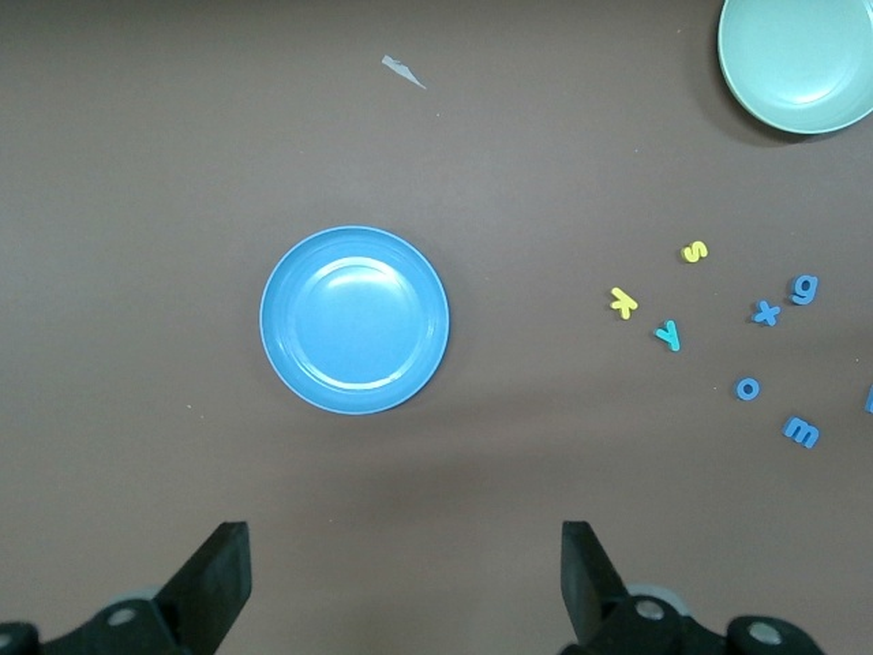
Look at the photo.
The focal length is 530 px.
My fingers vs the empty blue plate at (356, 321): how far apart, left to right (meters)? left 0.081 meters
In the wrist image, what vertical offset does the empty blue plate at (356, 321) have from the end effector's pointing axis (meters)? up 0.039 meters
Along the gripper's forward direction, how far do the fingertips have left to the empty blue plate at (356, 321) (meters)? about 0.409 meters
